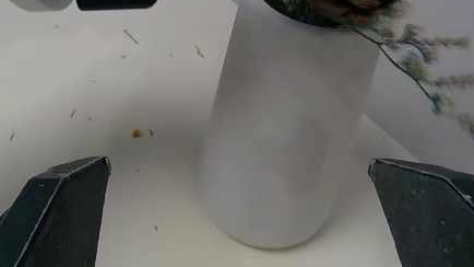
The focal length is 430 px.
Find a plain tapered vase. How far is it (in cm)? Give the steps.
Location: (288, 141)
Opposite edges: (216, 93), (356, 129)
Apparent size = √((356 − 216)² + (129 − 93)²) = 145 px
Physical size ≈ 7.0 cm
Depth = focal length × physical size ÷ apparent size = 430 × 7.0 ÷ 145 = 20.8 cm
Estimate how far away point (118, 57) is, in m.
0.362
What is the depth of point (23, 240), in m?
0.063
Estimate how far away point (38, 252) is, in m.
0.063
